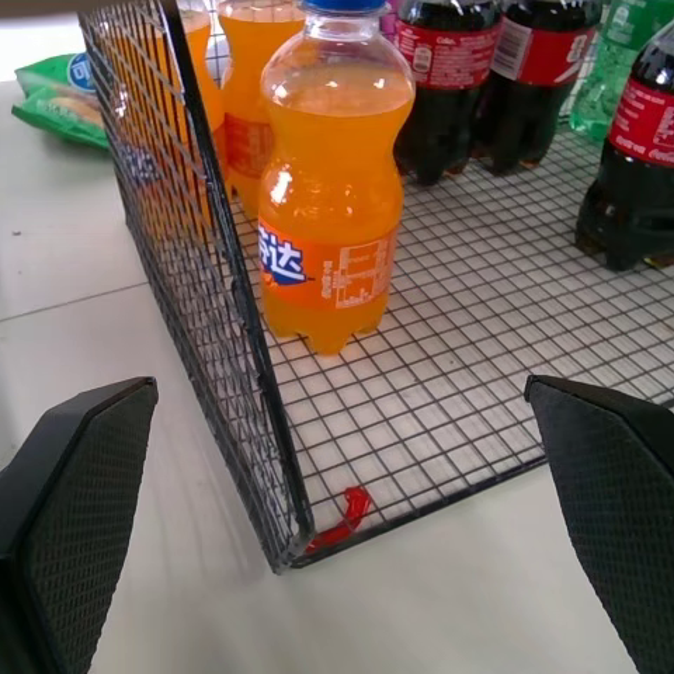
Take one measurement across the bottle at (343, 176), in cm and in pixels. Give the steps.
Physical size ≈ 5.4 cm
Edges: (265, 174), (398, 178)
Apparent size = √((398 - 265)² + (178 - 174)²) = 133 px
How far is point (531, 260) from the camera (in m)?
0.329
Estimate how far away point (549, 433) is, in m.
0.096
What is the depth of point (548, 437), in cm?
9.7
